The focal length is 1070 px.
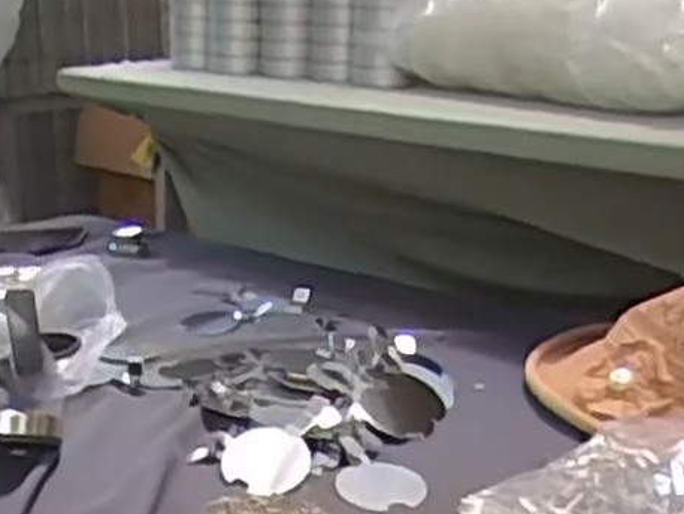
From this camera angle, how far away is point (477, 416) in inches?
30.66

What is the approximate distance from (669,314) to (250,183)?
0.643 m

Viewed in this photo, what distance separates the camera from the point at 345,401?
2.421 ft

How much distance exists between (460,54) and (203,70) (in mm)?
299

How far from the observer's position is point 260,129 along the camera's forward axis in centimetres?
102.4

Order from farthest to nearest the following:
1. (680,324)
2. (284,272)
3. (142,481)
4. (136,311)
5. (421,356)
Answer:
(284,272) → (136,311) → (421,356) → (680,324) → (142,481)

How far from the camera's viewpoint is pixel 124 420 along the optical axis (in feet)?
2.430

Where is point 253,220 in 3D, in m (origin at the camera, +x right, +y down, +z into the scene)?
(-0.112, -0.046, 1.352)

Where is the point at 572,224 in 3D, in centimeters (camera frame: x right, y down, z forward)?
(19.7, -2.7, 94.5)

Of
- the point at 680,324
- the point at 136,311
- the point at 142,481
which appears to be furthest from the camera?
the point at 136,311

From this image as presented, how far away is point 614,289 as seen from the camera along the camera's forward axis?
104.5cm

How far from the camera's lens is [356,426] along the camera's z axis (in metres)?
0.716

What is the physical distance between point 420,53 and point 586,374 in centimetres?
39.7

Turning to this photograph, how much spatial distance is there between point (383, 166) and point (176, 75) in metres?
0.271

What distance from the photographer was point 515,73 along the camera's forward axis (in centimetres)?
99.0

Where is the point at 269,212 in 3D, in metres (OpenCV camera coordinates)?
(-0.090, -0.055, 1.332)

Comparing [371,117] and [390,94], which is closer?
[371,117]

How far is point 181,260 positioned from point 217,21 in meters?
0.261

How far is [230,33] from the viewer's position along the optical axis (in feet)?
3.744

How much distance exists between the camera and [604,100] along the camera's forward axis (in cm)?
91.2

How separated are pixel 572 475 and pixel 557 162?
0.888ft

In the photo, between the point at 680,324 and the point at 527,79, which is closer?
the point at 680,324

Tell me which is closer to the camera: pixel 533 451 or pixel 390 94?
pixel 533 451
